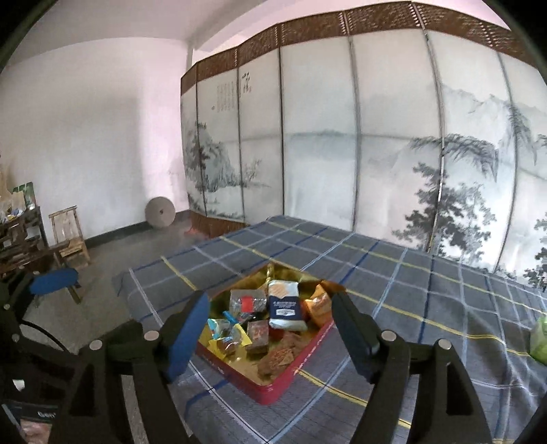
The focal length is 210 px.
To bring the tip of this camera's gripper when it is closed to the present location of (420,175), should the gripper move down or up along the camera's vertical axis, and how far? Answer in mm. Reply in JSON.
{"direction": "up", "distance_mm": 339}

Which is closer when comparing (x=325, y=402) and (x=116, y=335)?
(x=116, y=335)

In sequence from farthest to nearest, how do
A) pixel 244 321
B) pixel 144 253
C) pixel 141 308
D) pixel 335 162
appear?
1. pixel 144 253
2. pixel 335 162
3. pixel 141 308
4. pixel 244 321

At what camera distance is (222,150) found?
1710 millimetres

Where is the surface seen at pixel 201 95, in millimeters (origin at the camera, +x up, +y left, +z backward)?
(1356, 654, -1612)

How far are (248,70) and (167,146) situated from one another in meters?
1.931

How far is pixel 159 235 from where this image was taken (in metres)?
2.532

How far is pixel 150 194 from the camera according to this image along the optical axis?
2669 millimetres

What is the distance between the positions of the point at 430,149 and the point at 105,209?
132.99 inches

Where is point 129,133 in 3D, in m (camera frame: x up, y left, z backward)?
(1.427, 1.945, -2.169)

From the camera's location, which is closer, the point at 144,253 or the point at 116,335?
the point at 116,335

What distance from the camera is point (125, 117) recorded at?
2.045 metres

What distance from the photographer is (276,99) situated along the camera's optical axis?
120.4cm

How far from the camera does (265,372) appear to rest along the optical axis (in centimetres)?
23.2

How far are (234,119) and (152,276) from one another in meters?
1.517

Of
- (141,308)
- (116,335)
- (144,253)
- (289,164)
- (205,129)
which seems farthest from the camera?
(144,253)

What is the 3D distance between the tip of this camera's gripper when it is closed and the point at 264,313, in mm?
218

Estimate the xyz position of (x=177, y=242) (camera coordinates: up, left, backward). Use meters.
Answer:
(-0.070, 1.075, -2.284)

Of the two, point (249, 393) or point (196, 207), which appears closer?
point (249, 393)

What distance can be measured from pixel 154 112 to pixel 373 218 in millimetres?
3084

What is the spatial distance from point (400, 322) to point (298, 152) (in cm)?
117.6

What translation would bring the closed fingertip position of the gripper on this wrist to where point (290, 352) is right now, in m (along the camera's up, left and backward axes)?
(-0.119, -0.027, -0.120)

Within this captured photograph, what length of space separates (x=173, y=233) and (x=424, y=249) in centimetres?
268.1

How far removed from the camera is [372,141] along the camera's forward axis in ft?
3.119

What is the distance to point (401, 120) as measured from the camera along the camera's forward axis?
0.788m

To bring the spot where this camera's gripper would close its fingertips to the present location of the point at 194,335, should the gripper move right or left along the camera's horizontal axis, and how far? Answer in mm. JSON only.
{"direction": "left", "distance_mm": 38}

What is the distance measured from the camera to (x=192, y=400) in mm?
190
